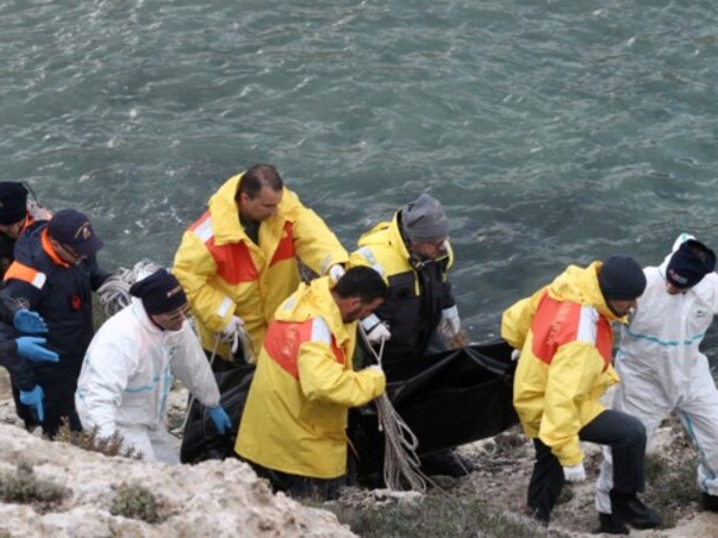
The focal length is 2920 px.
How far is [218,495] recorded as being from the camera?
12.8 meters

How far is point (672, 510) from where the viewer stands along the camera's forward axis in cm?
1941

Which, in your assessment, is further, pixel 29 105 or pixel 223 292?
pixel 29 105

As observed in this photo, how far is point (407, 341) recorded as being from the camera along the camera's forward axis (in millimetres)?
19456

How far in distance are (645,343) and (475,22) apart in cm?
2417

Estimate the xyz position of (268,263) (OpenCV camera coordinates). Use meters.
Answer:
(-0.60, -0.04, 19.48)

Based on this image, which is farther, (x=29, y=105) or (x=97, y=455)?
(x=29, y=105)

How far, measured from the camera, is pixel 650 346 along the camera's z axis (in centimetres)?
1822

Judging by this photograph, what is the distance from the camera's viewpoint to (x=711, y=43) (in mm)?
40346

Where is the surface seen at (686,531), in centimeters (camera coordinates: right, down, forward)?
(209, 168, 1866)

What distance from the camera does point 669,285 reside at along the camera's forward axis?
1779 cm

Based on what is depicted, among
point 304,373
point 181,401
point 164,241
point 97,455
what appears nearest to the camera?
point 97,455

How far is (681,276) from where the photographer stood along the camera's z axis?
691 inches

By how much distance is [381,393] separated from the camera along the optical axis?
1750 centimetres

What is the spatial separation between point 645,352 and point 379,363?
1.69 metres

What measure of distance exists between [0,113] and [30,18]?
4436 millimetres

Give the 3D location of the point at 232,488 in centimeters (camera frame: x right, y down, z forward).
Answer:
(-56, 97, 1289)

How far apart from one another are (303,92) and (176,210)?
16.7ft

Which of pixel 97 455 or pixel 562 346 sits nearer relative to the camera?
pixel 97 455

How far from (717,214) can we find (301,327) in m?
17.6

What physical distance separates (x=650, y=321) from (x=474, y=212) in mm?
16533

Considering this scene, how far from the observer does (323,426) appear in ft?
57.7

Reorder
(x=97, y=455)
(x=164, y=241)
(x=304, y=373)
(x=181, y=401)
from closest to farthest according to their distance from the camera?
1. (x=97, y=455)
2. (x=304, y=373)
3. (x=181, y=401)
4. (x=164, y=241)
